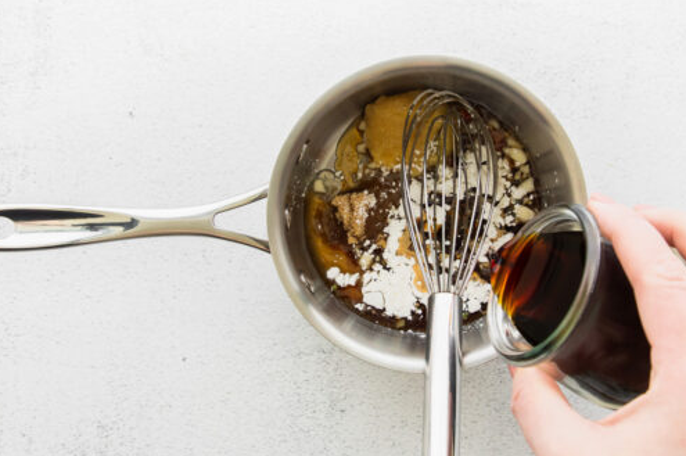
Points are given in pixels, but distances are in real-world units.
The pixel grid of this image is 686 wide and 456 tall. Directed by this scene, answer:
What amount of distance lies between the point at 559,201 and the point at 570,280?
138 millimetres

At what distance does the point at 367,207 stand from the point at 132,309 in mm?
224

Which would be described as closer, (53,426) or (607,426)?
(607,426)

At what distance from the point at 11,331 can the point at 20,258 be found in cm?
6

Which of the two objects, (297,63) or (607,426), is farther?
(297,63)

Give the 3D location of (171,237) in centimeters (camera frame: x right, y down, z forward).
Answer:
(-15, 1, 66)

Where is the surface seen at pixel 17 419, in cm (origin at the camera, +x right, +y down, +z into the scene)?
(-28, 16, 66)

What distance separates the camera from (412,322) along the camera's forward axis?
1.93 feet

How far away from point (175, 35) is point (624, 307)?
435 mm

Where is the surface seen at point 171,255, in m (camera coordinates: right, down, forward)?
(-0.14, 0.02, 0.65)

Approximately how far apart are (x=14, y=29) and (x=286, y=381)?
1.26 ft

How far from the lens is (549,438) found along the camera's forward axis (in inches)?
15.7

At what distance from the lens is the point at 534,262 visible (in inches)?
17.8

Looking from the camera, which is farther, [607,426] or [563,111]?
[563,111]

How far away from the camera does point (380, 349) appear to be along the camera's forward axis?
54 centimetres

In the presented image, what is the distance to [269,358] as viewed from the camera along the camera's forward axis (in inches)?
25.1

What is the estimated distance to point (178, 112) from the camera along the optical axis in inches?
25.7

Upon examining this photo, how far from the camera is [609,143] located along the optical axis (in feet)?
2.07

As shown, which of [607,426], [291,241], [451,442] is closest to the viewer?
[607,426]

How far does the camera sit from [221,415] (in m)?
0.64

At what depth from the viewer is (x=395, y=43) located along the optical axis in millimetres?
636

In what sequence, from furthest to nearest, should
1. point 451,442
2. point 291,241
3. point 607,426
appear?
point 291,241 → point 451,442 → point 607,426

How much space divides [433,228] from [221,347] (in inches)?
8.3
